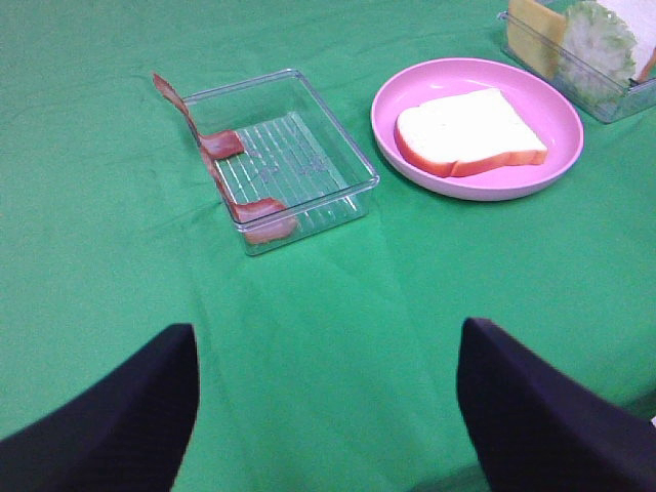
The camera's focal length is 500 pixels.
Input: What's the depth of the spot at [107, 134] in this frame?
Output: About 55.0 cm.
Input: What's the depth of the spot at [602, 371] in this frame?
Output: About 37.6 cm.
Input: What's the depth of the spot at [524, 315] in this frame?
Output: About 40.5 cm.
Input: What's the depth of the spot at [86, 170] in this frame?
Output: About 51.3 cm.
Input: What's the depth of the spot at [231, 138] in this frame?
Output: About 54.0 cm.
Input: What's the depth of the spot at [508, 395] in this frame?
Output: About 9.4 cm.
